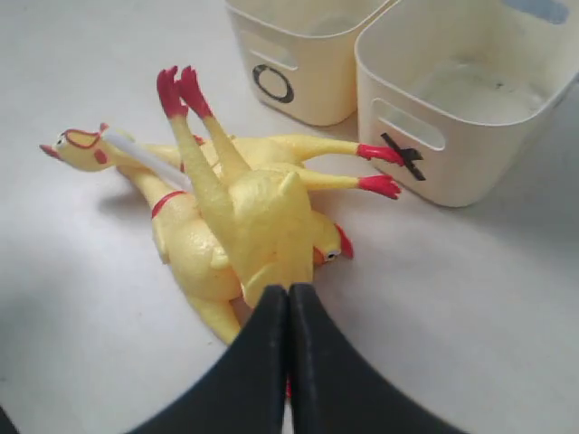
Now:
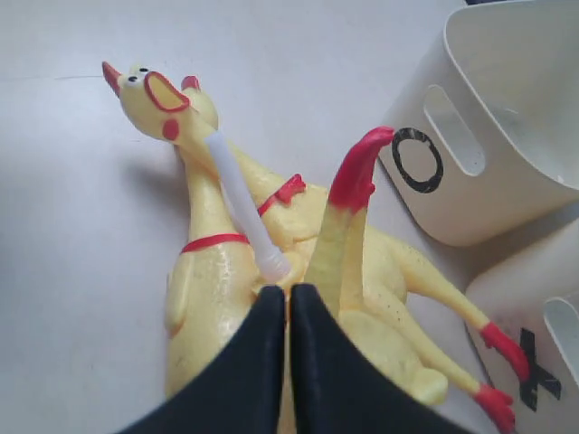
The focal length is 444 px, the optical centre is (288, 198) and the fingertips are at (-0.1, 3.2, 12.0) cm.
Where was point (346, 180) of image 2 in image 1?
[164, 102]
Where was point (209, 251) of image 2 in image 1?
[164, 208]
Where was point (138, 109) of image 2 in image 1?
[76, 158]
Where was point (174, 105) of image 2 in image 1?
[91, 141]
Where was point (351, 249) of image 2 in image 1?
[222, 144]
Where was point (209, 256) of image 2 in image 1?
[165, 210]
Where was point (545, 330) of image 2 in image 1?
[386, 125]
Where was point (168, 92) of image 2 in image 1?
[84, 136]
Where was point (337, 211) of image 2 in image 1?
[172, 119]
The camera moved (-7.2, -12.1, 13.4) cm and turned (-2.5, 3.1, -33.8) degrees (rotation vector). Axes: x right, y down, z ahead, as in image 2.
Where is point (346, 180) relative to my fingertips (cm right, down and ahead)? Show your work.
Match in image 1: (164, 102)
Lens distortion: small
Corrected for the turn = (164, 102) rotated by (2.5, -3.1, 33.8) degrees = (220, 20)
Parallax in y = 20 - 180 = -160 px
Pixels from centre = 20 - 198 = -178 px
Depth = (focal length × move down - pixels from centre × move ahead) / parallax = (444 × (-12.1) - (-178) × 13.4) / (-160) = (-5372.4 - (-2385.2)) / (-160) = -2987.2 / (-160) = 18.7 cm
Right of the camera = (x - centre x) × depth / focal length = (346 - 288) × 18.7 / 444 = 2.4 cm
Down from the camera = (y - centre y) × depth / focal length = (180 - 198) × 18.7 / 444 = -0.8 cm
Offset = (right, down, depth) - fingertips = (2.4, -0.8, 18.7) - (-0.1, 3.2, 12.0) = (2.5, -4.0, 6.7) cm
Would the fingertips close on that exact spot? no
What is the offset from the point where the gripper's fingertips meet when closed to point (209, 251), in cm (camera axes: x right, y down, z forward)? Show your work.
Match in image 1: (164, 208)
Lens distortion: small
Corrected for the turn = (164, 208) rotated by (2.5, -3.1, 33.8) degrees = (160, 111)
Parallax in y = 111 - 251 = -140 px
Pixels from centre = 111 - 198 = -87 px
Depth = (focal length × move down - pixels from centre × move ahead) / parallax = (444 × (-12.1) - (-87) × 13.4) / (-140) = (-5372.4 - (-1165.8)) / (-140) = -4206.6 / (-140) = 30.0 cm
Right of the camera = (x - centre x) × depth / focal length = (209 - 288) × 30.0 / 444 = -5.3 cm
Down from the camera = (y - centre y) × depth / focal length = (251 - 198) × 30.0 / 444 = 3.6 cm
Offset = (right, down, depth) - fingertips = (-5.3, 3.6, 30.0) - (-0.1, 3.2, 12.0) = (-5.2, 0.4, 18.0) cm
Would the fingertips close on that exact spot? no
